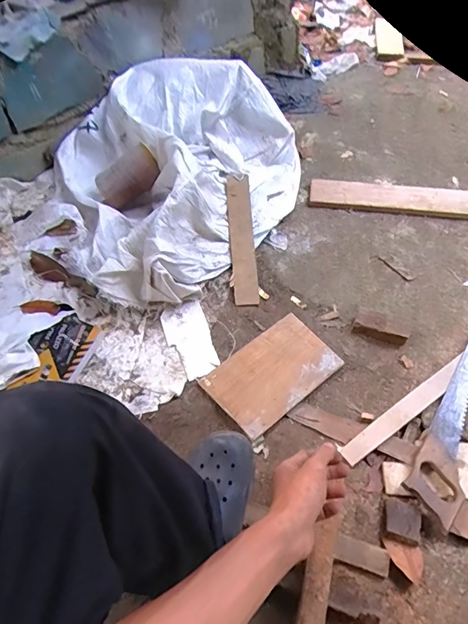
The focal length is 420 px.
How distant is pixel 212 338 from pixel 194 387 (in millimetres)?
125

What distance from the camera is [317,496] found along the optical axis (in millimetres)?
428

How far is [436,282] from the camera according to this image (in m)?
1.047

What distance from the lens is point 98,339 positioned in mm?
986

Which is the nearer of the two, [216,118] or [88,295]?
[88,295]

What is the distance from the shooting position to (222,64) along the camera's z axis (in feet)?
4.237

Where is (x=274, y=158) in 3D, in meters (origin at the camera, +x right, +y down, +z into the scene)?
(0.126, -0.474, 1.311)

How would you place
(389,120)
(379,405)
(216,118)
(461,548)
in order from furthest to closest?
1. (389,120)
2. (216,118)
3. (379,405)
4. (461,548)

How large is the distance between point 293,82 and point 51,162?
1009mm

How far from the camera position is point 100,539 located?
326mm

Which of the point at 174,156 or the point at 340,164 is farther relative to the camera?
the point at 340,164

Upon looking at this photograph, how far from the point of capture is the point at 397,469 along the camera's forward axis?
0.793m

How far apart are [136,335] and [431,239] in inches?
31.84

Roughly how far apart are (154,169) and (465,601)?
1.130 m

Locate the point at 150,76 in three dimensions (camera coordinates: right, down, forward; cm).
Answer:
(-26.5, -74.7, 134.7)

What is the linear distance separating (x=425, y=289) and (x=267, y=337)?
419 mm

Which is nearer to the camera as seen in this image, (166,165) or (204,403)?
(204,403)

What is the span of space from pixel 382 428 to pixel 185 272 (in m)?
0.557

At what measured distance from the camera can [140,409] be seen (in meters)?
0.888

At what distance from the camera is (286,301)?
3.369 ft

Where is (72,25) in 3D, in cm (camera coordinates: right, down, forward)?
(-48.7, -86.3, 127.5)

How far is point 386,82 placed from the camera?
167.7 cm

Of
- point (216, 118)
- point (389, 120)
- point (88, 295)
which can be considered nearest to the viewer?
point (88, 295)
